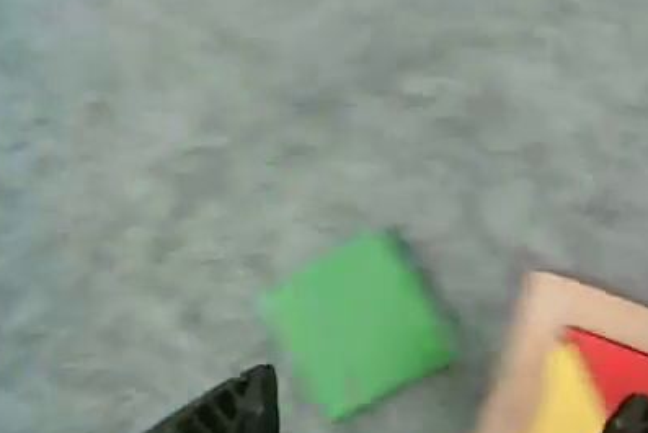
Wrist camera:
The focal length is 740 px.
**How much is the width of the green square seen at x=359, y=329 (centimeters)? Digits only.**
3.9

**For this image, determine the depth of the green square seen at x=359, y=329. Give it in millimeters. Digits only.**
191

